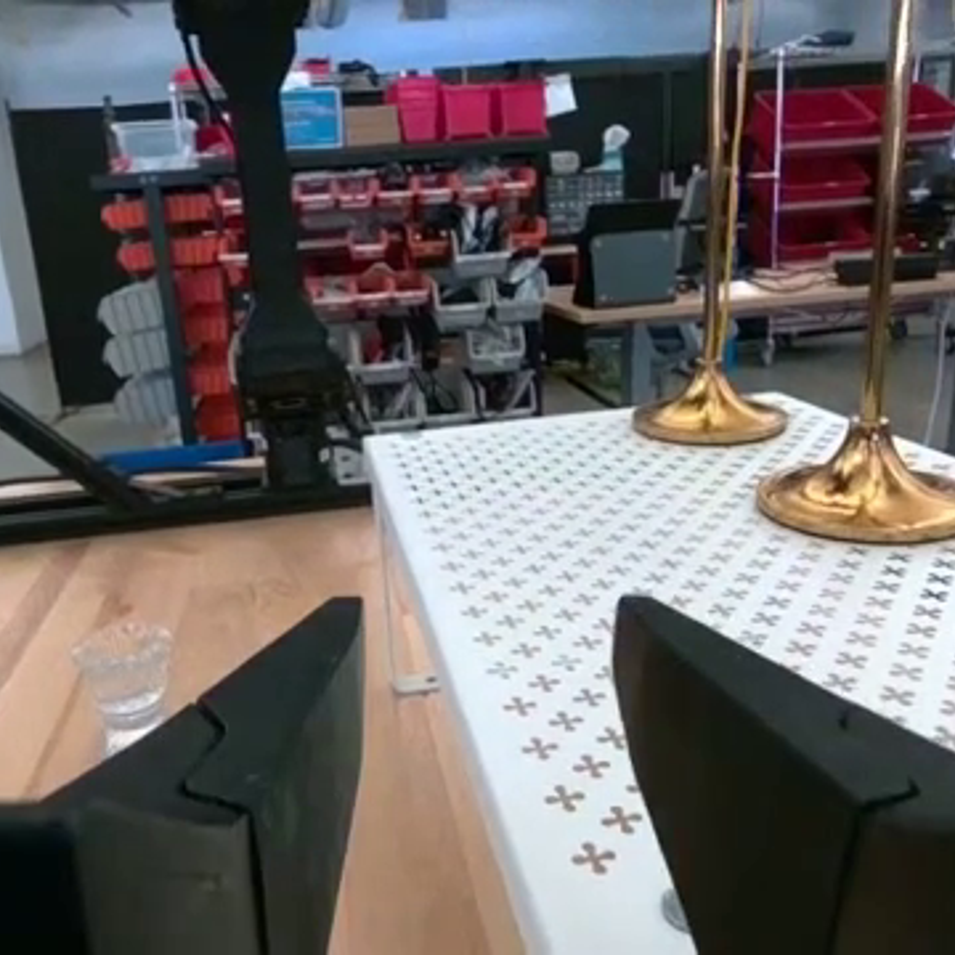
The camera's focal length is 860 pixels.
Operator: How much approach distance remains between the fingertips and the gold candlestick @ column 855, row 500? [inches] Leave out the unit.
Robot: 6.0
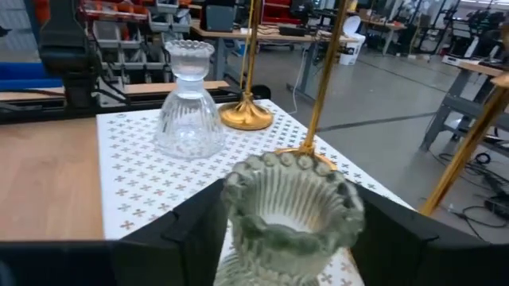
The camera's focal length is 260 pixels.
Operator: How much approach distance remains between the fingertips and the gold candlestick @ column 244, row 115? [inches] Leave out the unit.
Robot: 7.4
